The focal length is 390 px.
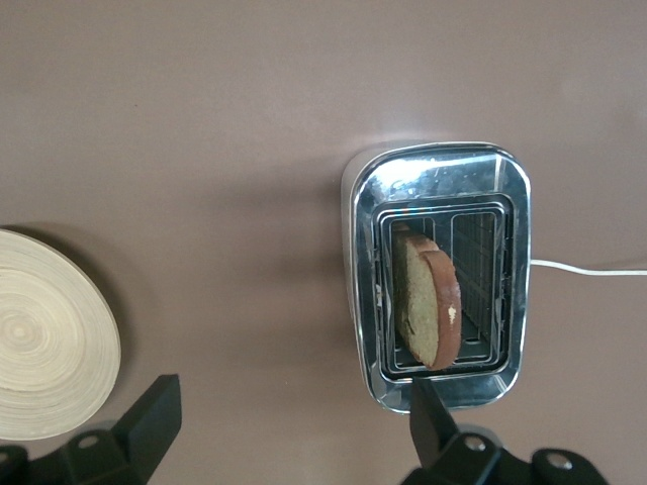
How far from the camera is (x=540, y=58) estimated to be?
0.462m

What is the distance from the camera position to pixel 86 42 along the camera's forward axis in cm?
45.3

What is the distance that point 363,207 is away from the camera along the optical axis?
32.1cm

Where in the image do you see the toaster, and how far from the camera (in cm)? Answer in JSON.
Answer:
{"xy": [441, 183], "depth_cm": 31.4}

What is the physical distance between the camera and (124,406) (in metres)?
0.575

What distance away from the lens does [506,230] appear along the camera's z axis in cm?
33.2

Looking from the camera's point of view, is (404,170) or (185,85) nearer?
(404,170)

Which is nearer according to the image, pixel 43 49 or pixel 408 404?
pixel 408 404

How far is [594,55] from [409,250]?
367mm

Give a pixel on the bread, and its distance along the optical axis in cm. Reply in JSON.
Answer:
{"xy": [431, 303], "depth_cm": 30.2}

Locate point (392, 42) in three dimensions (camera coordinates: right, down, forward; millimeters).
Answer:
(78, -237, 457)

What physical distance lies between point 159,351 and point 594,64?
67.5 centimetres

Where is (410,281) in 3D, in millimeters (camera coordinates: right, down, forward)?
(72, 32, 334)

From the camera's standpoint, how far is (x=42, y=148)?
0.481 m

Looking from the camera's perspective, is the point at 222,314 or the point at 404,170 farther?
the point at 222,314

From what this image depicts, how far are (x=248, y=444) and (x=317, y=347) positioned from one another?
0.640 ft

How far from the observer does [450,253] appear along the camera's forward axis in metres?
0.331

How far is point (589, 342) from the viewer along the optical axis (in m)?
0.557
